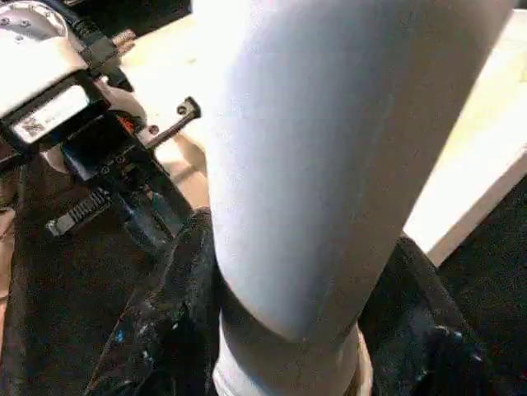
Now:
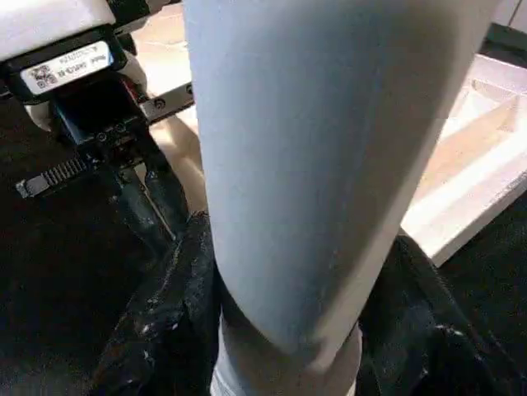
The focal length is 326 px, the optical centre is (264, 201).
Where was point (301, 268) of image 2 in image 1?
moved
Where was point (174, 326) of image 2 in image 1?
on the gripper
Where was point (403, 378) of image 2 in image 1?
on the gripper
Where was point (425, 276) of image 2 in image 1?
on the gripper
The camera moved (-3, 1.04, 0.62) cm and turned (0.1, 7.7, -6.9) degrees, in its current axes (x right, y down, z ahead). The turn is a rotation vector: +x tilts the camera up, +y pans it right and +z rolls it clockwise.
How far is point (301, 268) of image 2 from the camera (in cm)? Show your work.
Match in image 1: it moved, so can't triangulate
Estimated depth ~ 6.0 cm
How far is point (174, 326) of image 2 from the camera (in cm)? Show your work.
Match in image 1: it moves with the camera, so can't triangulate
Estimated depth ~ 5.3 cm
